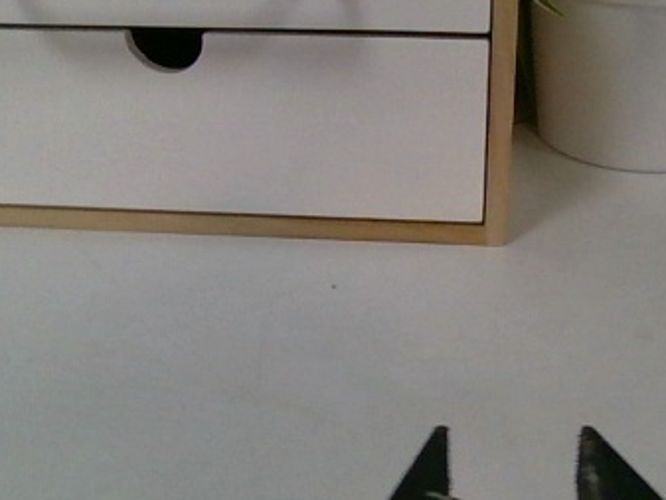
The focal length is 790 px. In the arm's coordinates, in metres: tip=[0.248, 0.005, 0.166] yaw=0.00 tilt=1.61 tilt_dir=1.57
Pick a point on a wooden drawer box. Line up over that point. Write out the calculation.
Wooden drawer box: pixel (301, 91)
Spot straight below the gripper: below the picture
Offset right in the picture ≈ -0.074 m
Offset up in the picture ≈ 0.310 m
Picture right, in the arm's axes = (cos(yaw), sin(yaw)) = (cos(0.00), sin(0.00)) = (1.000, 0.000)
Picture up, in the arm's axes = (-sin(yaw), cos(yaw)) = (0.000, 1.000)
Move = offset right × picture right + offset up × picture up = -0.074 × (1.000, 0.000) + 0.310 × (0.000, 1.000) = (-0.074, 0.310) m
Target = tip + move = (0.248, 0.005) + (-0.074, 0.310) = (0.174, 0.315) m
Distance to move = √((-0.074)² + 0.310²) = 0.319 m
Lined up to begin with (within 0.02 m)? 0.319 ≥ 0.02, so no
